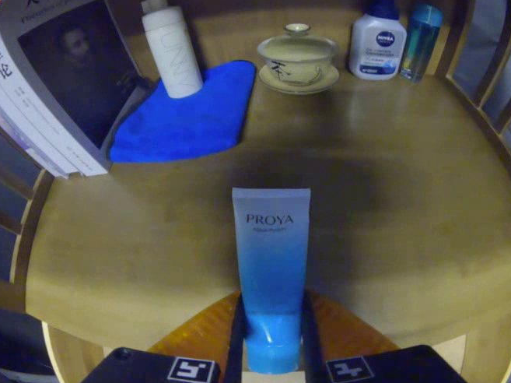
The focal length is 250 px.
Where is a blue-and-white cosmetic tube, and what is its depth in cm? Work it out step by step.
Position in the image: (271, 254)
Edges: (239, 280), (305, 281)
Span in pixels = √((305 - 239)² + (281 - 280)²) = 66 px
Actual span ≈ 3.3 cm
Distance from the camera = focal length · actual span / span in pixels = 250 · 3.3 / 66 = 12.5 cm
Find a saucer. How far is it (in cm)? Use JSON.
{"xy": [298, 89], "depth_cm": 24.5}
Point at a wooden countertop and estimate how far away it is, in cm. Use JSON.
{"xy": [394, 223], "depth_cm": 17.0}
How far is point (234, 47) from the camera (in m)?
0.256
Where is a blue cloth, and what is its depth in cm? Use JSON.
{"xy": [188, 117], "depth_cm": 22.4}
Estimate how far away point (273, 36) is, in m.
0.244
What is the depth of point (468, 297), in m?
0.130
